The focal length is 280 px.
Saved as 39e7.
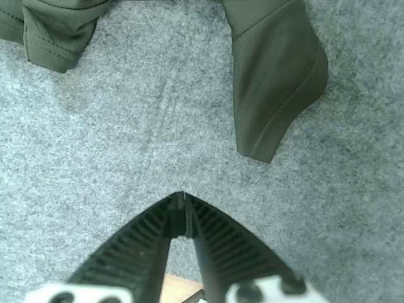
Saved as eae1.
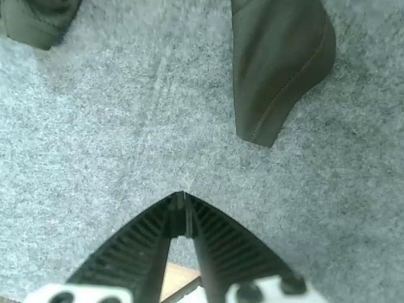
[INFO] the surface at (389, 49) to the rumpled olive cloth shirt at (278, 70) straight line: 3.4 in
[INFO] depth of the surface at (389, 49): 7.8 in
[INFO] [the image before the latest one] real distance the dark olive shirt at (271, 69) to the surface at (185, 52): 2.6 in
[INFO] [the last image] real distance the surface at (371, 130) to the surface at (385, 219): 3.2 in
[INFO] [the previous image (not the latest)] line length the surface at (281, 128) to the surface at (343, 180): 2.8 in
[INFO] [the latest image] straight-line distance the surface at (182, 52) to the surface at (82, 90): 3.0 in
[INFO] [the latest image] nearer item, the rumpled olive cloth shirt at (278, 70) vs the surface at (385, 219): The rumpled olive cloth shirt at (278, 70)
